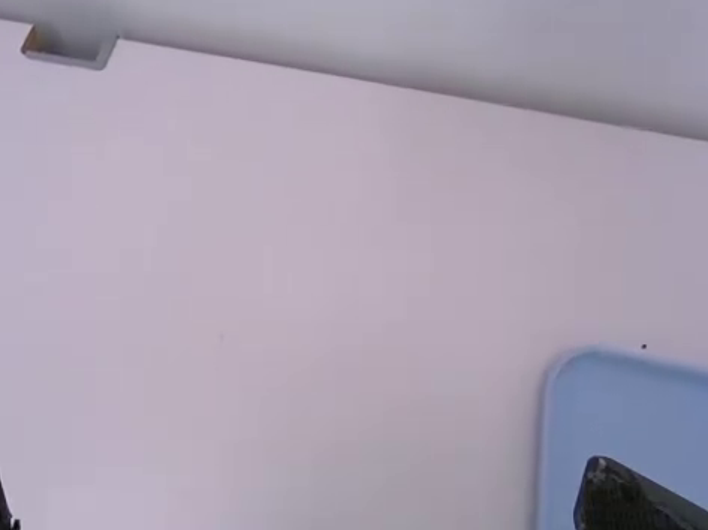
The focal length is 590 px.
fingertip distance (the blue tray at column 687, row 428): 32 cm
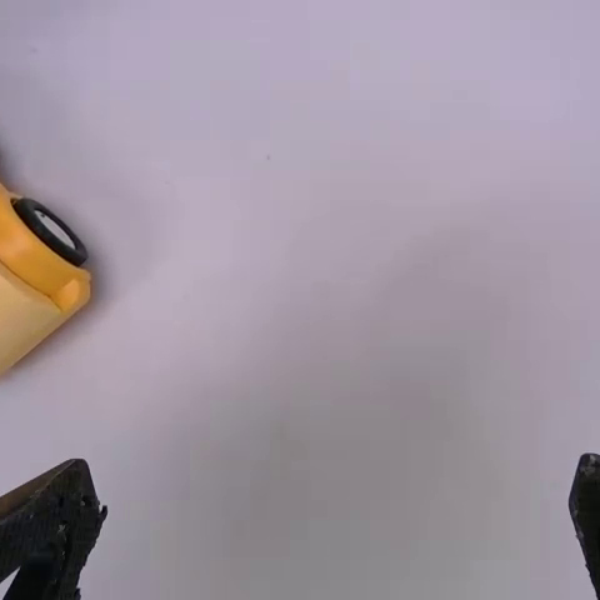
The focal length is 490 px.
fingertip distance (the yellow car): 11 cm
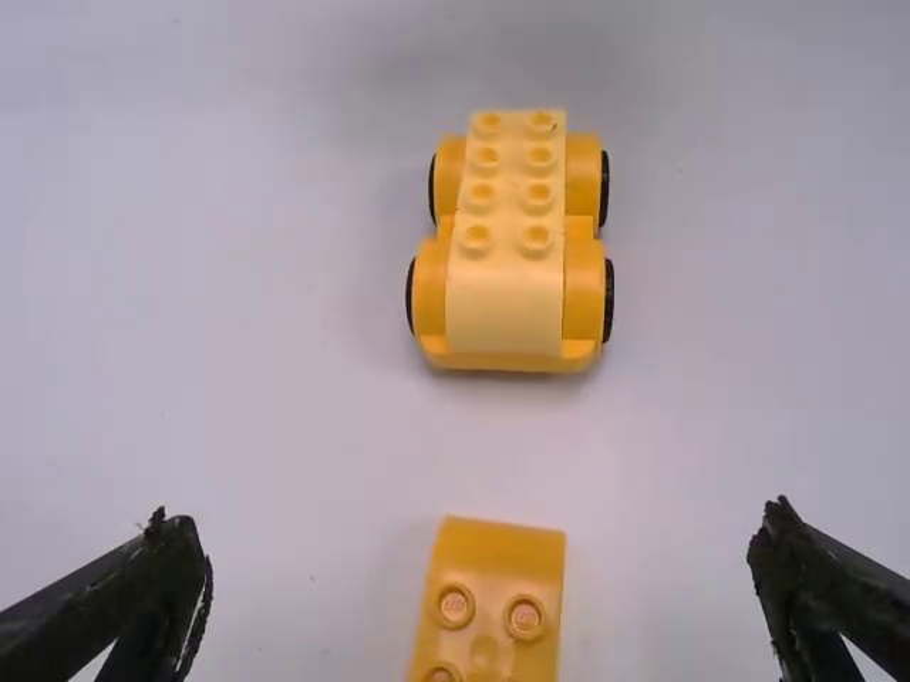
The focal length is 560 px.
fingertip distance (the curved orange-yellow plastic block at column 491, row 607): 4 cm
